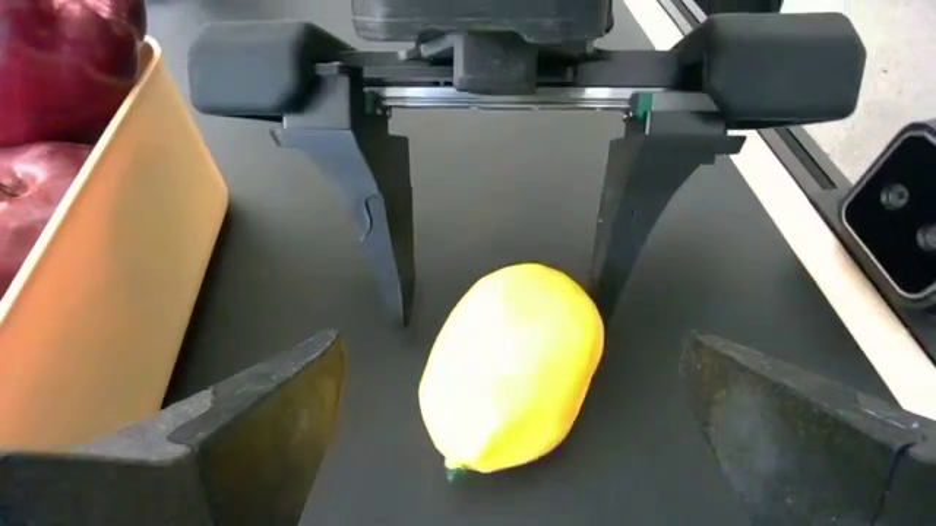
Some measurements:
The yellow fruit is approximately 45 millimetres in width.
